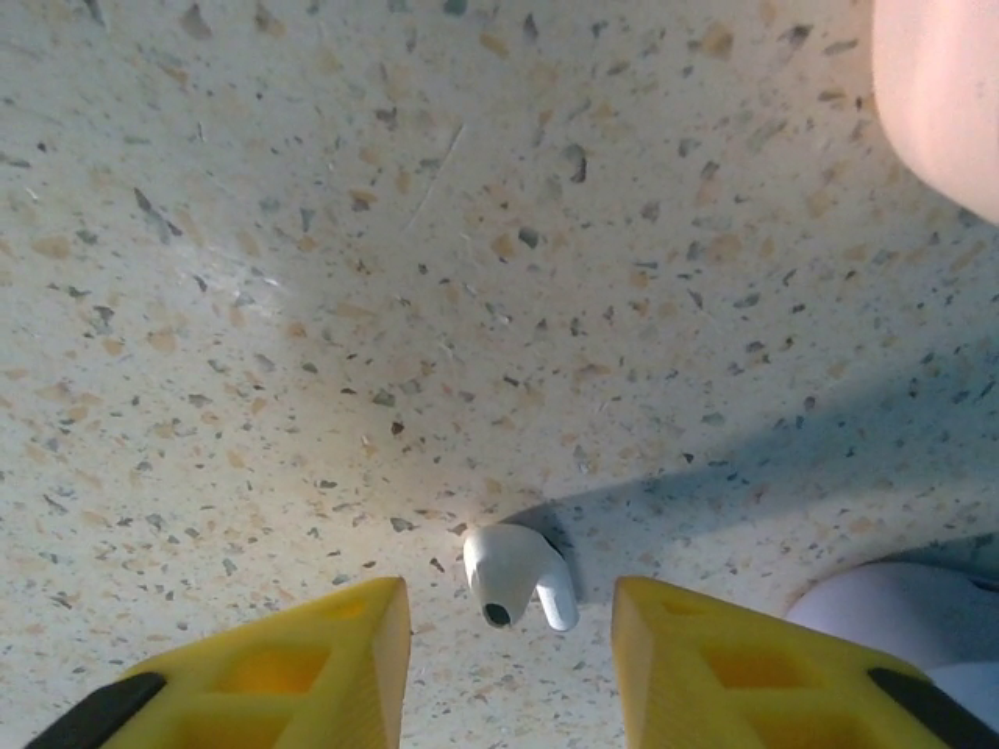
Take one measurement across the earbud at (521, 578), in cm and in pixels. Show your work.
Actual span ≈ 1.5 cm
Opposite edges: (521, 525), (521, 617)
Apparent span = 617 - 525 = 92 px
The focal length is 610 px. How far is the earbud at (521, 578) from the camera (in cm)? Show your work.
Distance = focal length · actual span / apparent span = 610 · 1.5 / 92 = 9.9 cm
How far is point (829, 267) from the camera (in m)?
0.082
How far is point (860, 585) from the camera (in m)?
0.112
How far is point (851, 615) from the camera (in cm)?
10.9
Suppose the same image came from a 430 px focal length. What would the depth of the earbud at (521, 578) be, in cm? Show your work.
Distance = focal length · actual span / apparent span = 430 · 1.5 / 92 = 7.0 cm
